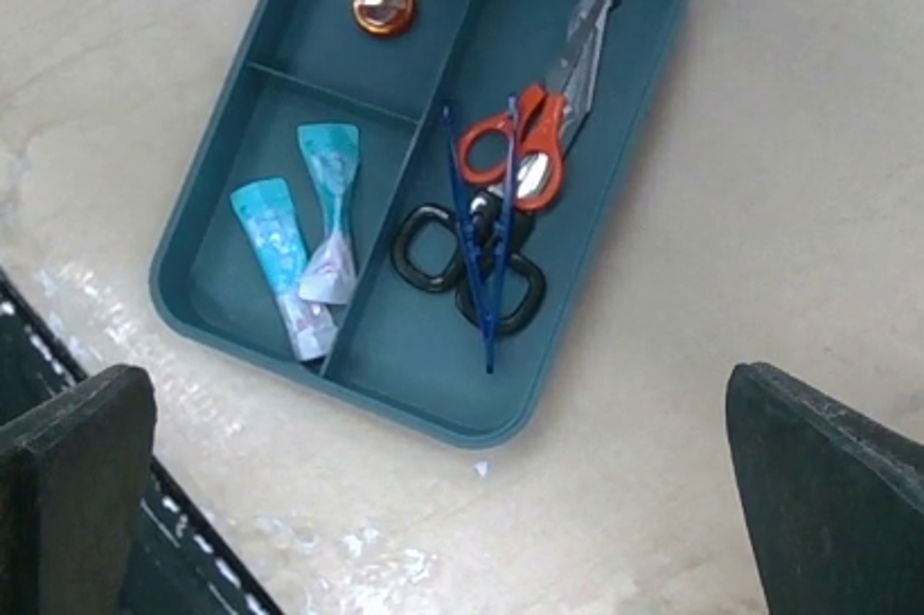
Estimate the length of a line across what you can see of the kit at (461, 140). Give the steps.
True span ≈ 15.8 cm
Opposite edges: (237, 55), (614, 199)
Span in pixels = √((614 − 237)² + (199 − 55)²) = 404 px
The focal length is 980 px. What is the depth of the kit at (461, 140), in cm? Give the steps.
Depth = focal length × true span / span in pixels = 980 × 15.8 / 404 = 38.3 cm
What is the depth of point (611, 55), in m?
0.39
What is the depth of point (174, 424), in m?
0.40
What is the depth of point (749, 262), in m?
0.38
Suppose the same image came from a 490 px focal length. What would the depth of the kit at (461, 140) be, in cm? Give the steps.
Depth = focal length × true span / span in pixels = 490 × 15.8 / 404 = 19.2 cm
